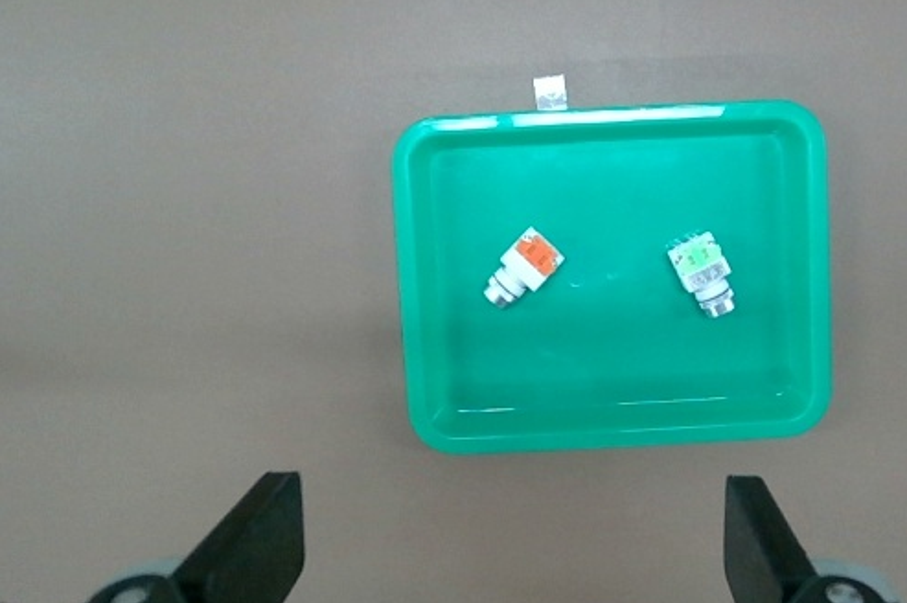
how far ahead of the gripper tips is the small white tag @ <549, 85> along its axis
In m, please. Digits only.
0.420
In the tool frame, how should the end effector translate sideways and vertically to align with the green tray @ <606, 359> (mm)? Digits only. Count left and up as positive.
[-46, -87]
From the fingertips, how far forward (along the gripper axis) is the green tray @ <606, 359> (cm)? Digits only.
41.4
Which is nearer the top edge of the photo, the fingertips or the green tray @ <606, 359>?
the green tray @ <606, 359>
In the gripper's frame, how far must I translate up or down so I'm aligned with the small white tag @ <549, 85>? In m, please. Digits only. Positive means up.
0.135
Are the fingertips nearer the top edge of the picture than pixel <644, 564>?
yes
